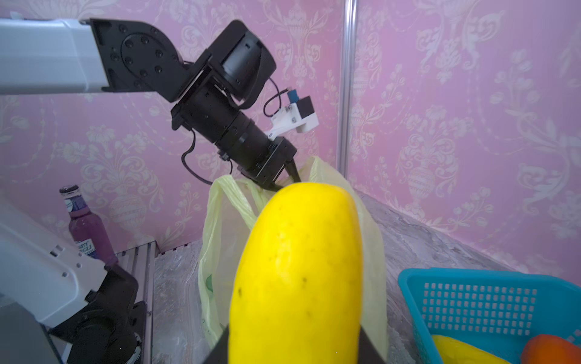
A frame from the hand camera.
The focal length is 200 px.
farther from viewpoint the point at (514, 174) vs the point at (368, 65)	The point at (368, 65).
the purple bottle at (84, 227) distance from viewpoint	445 mm.
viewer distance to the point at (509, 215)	471 mm.
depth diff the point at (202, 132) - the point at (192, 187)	-372 mm.
